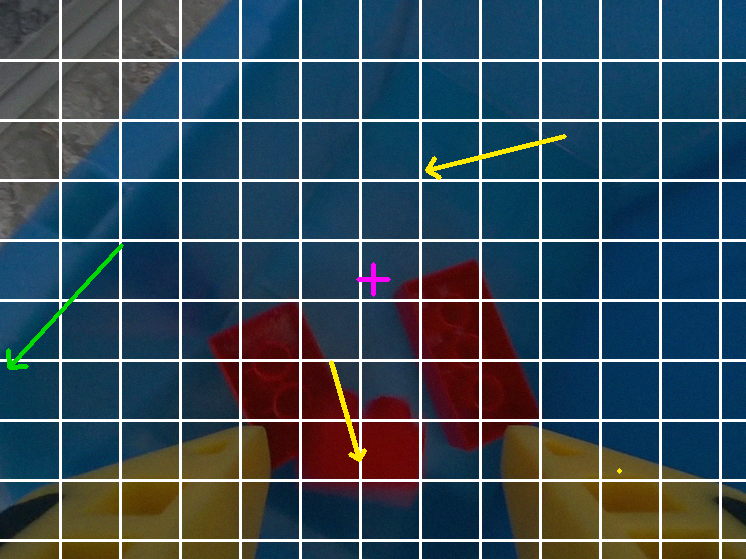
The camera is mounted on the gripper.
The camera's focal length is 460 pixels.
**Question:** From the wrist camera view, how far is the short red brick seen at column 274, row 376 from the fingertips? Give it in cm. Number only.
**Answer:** 7.0

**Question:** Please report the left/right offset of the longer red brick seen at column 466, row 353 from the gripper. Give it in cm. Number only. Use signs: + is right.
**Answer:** 3.1

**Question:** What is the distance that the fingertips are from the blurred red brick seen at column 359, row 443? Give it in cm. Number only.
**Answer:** 4.5

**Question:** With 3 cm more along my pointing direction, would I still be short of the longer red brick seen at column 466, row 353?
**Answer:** yes

